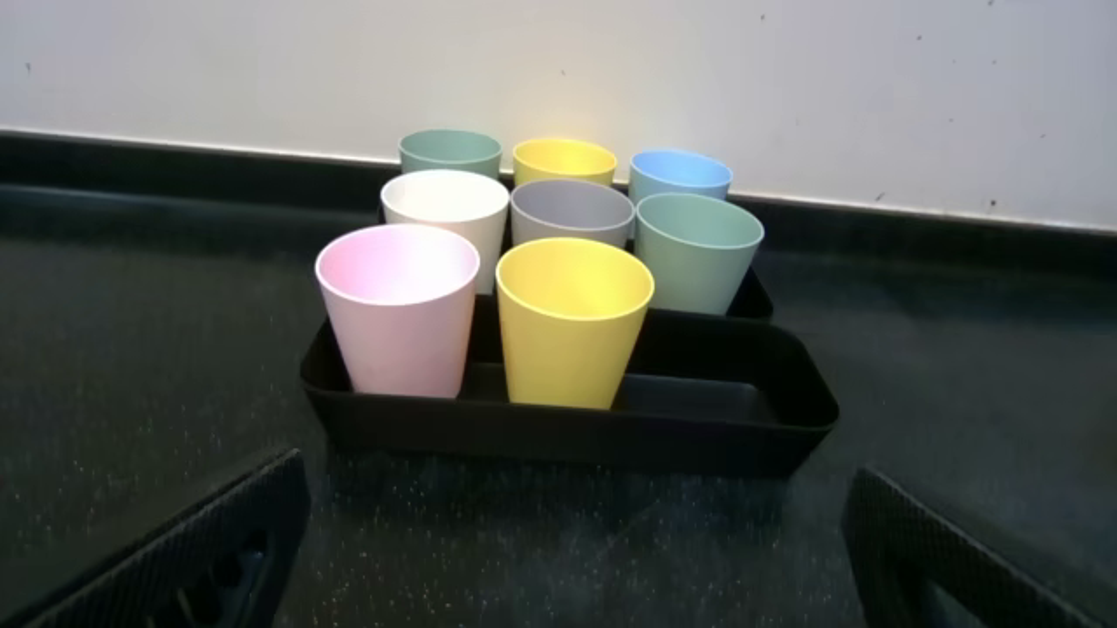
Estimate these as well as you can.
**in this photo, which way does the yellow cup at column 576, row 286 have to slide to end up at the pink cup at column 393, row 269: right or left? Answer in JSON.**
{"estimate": "left"}

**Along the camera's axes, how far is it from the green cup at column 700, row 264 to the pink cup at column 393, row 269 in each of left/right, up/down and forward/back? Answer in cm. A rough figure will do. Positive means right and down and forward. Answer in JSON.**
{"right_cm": -16, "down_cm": 0, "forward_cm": -2}

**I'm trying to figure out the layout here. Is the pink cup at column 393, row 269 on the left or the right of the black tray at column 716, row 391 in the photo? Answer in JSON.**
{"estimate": "left"}

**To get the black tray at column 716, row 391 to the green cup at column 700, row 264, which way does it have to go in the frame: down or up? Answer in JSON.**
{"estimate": "up"}

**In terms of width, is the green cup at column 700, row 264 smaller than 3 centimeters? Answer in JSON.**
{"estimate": false}

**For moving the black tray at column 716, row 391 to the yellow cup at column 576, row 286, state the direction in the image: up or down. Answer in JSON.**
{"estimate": "up"}

